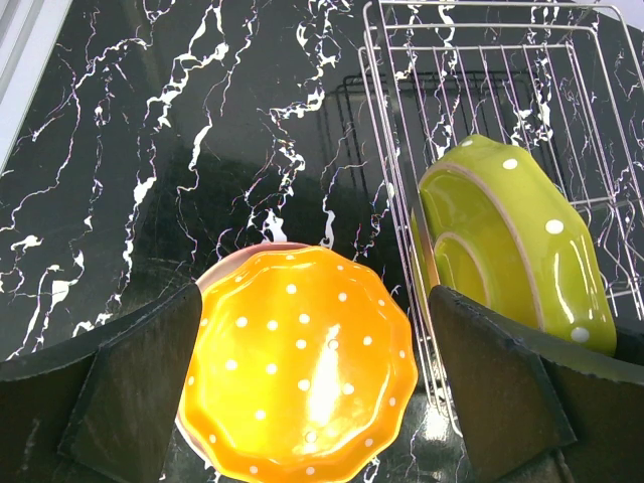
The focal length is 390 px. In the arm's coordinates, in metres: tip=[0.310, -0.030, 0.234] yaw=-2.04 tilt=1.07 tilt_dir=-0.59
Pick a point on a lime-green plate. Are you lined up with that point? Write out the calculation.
Lime-green plate: at (513, 247)
Spot straight below the gripper: (268, 308)
Error right in the image ≈ 0.098 m
Error up in the image ≈ 0.027 m
Image right, in the arm's axes = (cos(yaw), sin(yaw)) = (cos(-2.04), sin(-2.04)) = (-0.452, -0.892)
Image up, in the arm's axes = (-sin(yaw), cos(yaw)) = (0.892, -0.452)
Move = error right * image right + error up * image up = 0.098 * (-0.452, -0.892) + 0.027 * (0.892, -0.452) = (-0.020, -0.100) m
New position = tip + move = (0.310, -0.030) + (-0.020, -0.100) = (0.290, -0.130) m
Length of the move = sqrt((-0.020)^2 + (-0.100)^2) = 0.102 m
Lined up (within 0.02 m)? 0.102 >= 0.02, so no
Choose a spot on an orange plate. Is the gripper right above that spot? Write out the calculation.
Orange plate: at (300, 379)
Spot straight below the gripper: (268, 308)
Error right in the image ≈ 0.029 m
Error up in the image ≈ -0.058 m
Image right, in the arm's axes = (cos(yaw), sin(yaw)) = (cos(-2.04), sin(-2.04)) = (-0.452, -0.892)
Image up, in the arm's axes = (-sin(yaw), cos(yaw)) = (0.892, -0.452)
Move = error right * image right + error up * image up = 0.029 * (-0.452, -0.892) + (-0.058) * (0.892, -0.452) = (-0.065, 0.000) m
New position = tip + move = (0.310, -0.030) + (-0.065, 0.000) = (0.245, -0.030) m
Length of the move = sqrt((-0.065)^2 + 0.000^2) = 0.065 m
Lined up (within 0.02 m)? 0.065 >= 0.02, so no
